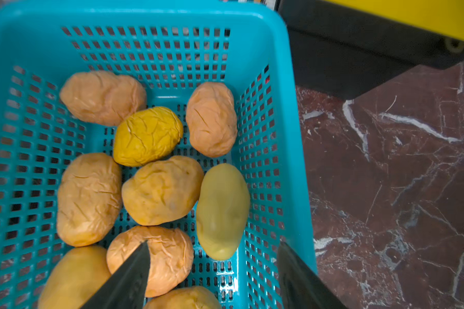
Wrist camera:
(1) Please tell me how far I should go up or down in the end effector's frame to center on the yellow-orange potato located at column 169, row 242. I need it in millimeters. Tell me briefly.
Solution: It's 67 millimeters down in the gripper's frame.
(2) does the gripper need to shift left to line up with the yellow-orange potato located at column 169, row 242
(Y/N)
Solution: Y
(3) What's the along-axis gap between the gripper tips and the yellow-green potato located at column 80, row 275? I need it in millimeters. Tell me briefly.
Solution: 31 millimeters.
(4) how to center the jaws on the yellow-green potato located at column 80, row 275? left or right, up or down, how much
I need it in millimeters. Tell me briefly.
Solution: Adjust 121 millimeters to the left and 75 millimeters down.
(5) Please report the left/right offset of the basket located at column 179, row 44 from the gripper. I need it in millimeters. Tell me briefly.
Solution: 37 millimeters to the left or so.
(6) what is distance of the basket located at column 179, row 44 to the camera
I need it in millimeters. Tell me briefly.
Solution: Somewhere near 188 millimeters.
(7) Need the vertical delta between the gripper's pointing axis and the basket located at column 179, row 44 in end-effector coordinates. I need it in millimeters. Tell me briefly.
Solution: A correction of 101 millimeters up.
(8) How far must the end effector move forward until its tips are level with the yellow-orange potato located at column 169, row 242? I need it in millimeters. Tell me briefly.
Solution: Around 56 millimeters forward.
